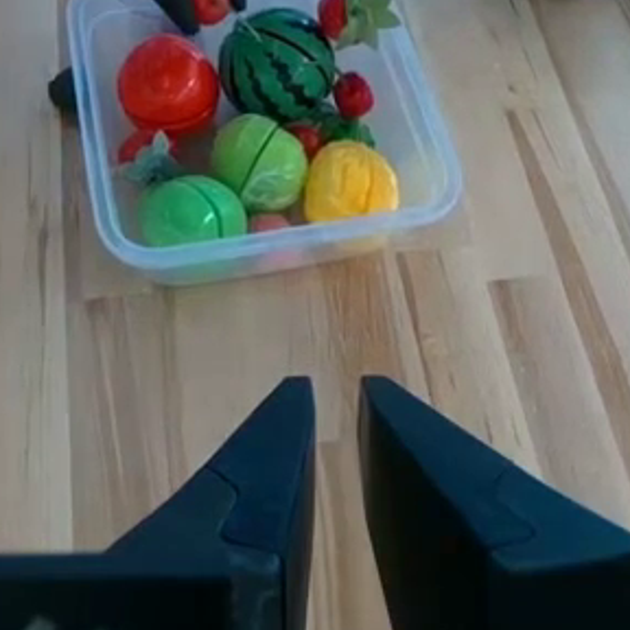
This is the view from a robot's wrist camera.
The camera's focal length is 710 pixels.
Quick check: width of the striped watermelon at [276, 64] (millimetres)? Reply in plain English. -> For the striped watermelon at [276, 64], the width is 64 mm.
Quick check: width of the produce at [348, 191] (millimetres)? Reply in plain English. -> For the produce at [348, 191], the width is 47 mm.
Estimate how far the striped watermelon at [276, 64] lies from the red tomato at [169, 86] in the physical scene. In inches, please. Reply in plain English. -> The direct distance between the red tomato at [169, 86] and the striped watermelon at [276, 64] works out to 2.6 in.
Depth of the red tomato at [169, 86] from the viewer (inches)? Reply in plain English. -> The red tomato at [169, 86] appears at a camera distance of 15.9 in.
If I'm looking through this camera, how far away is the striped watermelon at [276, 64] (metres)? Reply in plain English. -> The camera sees the striped watermelon at [276, 64] at a depth of 0.379 m.
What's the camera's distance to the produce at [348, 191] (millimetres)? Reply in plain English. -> The z-distance from the camera to the produce at [348, 191] is 371 mm.
